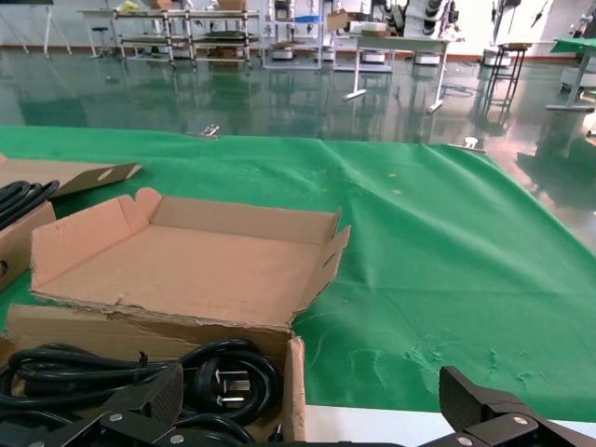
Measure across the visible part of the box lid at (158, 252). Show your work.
Real span ≈ 26.8 cm
Endpoints: (33, 239), (336, 272)
Apparent span = √((336 − 33)² + (272 − 239)²) = 305 px
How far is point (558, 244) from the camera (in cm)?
42.6
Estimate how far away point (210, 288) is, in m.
0.322
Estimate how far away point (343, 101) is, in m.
3.496
